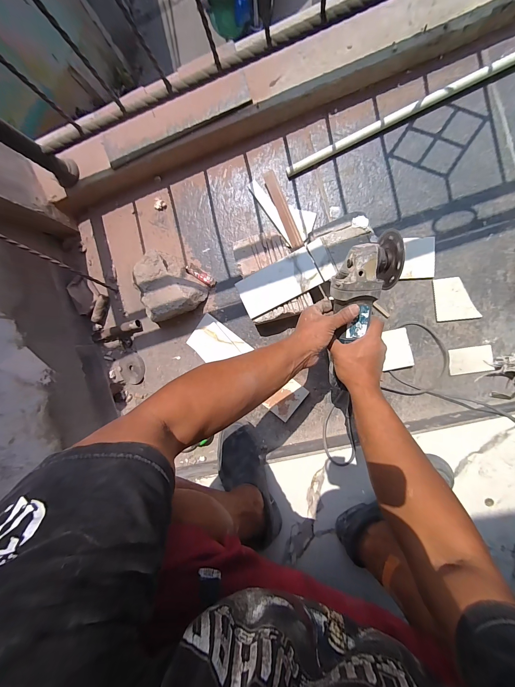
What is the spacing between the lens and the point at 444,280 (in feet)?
2.05

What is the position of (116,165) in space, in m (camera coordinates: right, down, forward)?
(-0.353, -0.444, 0.677)

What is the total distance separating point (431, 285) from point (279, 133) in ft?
1.71

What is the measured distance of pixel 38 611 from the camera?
0.12 m

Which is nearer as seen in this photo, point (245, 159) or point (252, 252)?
point (252, 252)

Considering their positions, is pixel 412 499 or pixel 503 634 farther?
pixel 412 499

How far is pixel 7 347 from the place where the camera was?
0.57 meters

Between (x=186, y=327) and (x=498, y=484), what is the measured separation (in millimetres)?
800

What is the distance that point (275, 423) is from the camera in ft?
2.34

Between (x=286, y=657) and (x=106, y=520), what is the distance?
158 mm

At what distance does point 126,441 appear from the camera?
252 mm

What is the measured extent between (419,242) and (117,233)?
0.79m

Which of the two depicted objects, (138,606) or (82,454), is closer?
(138,606)

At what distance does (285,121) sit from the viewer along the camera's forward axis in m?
0.65

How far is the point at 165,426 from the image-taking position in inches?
11.80

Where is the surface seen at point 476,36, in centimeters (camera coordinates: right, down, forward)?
(46.6, -65.4, 57.7)

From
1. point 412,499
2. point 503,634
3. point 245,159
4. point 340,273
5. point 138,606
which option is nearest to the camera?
point 138,606

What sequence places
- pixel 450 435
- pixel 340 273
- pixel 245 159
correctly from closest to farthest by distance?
pixel 340 273 → pixel 450 435 → pixel 245 159

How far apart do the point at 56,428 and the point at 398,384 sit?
0.81 m

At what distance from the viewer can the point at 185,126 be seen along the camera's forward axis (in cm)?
64.2

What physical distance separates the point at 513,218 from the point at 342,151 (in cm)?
41.2

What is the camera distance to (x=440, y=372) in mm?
636

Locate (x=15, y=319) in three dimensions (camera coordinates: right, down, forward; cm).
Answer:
(-53.8, -5.3, 60.3)
